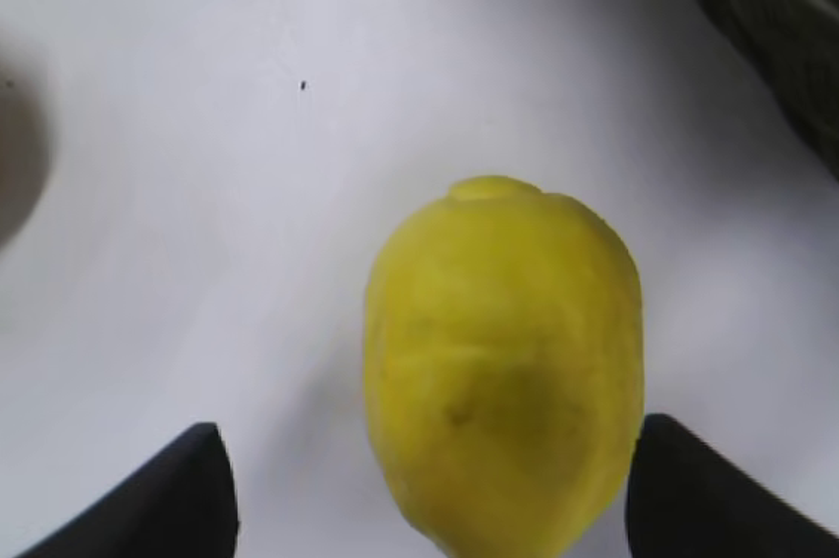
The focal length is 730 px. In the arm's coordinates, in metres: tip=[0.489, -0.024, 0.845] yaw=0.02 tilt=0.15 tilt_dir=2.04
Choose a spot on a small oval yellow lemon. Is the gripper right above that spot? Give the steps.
Small oval yellow lemon: pixel (502, 371)
Where the gripper would land: (439, 447)
Gap right in the picture ≈ 0.011 m
Gap up in the picture ≈ 0.015 m
Picture right, in the arm's axes = (cos(yaw), sin(yaw)) = (cos(0.02), sin(0.02)) = (1.000, 0.020)
Picture up, in the arm's axes = (-sin(yaw), cos(yaw)) = (-0.020, 1.000)
Move = gap right · picture right + gap up · picture up = 0.011 · (1.000, 0.020) + 0.015 · (-0.020, 1.000) = (0.011, 0.015) m
Goal = tip + move = (0.489, -0.024) + (0.011, 0.015) = (0.500, -0.009) m
Length of the move = √(0.011² + 0.015²) = 0.019 m
Lined up (within 0.02 m)? 0.019 < 0.02, so yes
